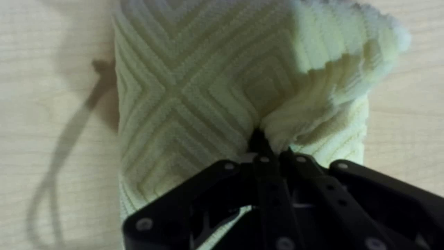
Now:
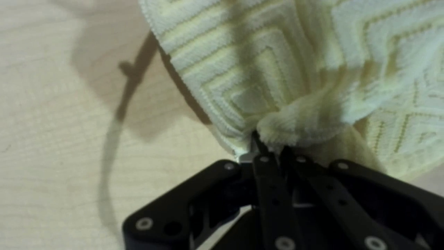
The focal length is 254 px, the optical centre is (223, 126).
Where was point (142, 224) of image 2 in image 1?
on the gripper
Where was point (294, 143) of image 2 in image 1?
moved
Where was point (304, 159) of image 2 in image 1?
on the gripper
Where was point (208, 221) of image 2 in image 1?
on the gripper
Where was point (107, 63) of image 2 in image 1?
out of view
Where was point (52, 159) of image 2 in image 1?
out of view
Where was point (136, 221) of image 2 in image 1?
on the gripper
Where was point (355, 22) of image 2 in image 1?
hidden
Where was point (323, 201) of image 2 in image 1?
on the gripper
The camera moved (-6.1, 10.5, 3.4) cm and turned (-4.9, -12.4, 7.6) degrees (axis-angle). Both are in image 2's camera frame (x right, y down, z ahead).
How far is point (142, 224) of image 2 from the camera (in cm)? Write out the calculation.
Same point in image 1: it moves with the camera, so can't triangulate
Estimated depth ≈ 8.5 cm
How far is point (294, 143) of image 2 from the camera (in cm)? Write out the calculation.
Same point in image 1: it moved, so can't triangulate
Estimated depth ≈ 13.8 cm
